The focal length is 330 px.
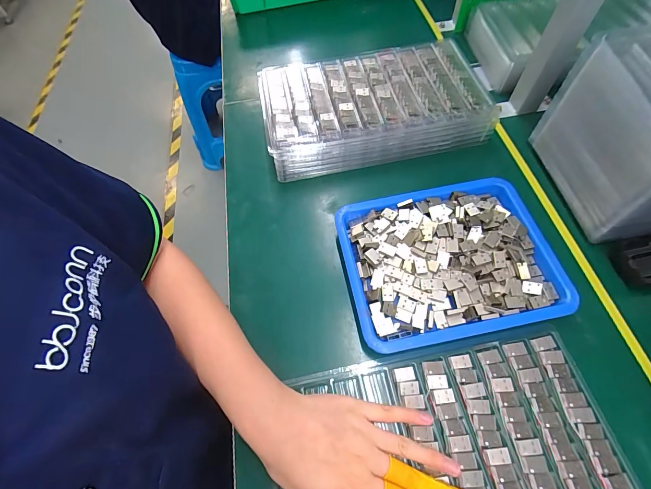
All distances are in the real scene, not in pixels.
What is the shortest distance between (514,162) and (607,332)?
9.39 inches

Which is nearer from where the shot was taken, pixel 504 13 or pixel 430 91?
pixel 430 91

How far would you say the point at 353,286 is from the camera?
342mm

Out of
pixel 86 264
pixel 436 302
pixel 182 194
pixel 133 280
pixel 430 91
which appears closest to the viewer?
pixel 86 264

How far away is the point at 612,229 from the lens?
34.8 centimetres

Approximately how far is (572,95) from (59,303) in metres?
0.511

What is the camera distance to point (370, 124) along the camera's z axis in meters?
0.420

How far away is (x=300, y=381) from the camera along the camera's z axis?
1.041ft

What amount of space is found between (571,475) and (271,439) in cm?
24.8

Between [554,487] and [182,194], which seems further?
[182,194]

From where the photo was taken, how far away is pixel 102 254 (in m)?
0.220

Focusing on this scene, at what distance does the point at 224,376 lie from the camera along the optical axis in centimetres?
27.2

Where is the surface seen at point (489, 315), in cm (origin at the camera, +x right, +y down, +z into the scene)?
(16.3, 7.0, 32.5)

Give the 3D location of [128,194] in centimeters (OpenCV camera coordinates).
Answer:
(-17.9, -4.5, 29.5)

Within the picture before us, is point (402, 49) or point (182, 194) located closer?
point (402, 49)

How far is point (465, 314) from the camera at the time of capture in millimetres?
334

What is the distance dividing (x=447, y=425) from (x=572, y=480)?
0.101 m

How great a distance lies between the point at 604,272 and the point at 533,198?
13.0cm

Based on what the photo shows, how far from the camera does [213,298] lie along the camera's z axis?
32.8cm

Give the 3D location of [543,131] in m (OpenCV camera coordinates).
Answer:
(0.278, -0.143, 0.416)

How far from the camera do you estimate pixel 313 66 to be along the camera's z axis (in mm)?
479

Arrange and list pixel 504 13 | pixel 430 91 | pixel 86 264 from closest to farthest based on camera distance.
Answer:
1. pixel 86 264
2. pixel 430 91
3. pixel 504 13

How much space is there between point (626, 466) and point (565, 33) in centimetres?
44.5
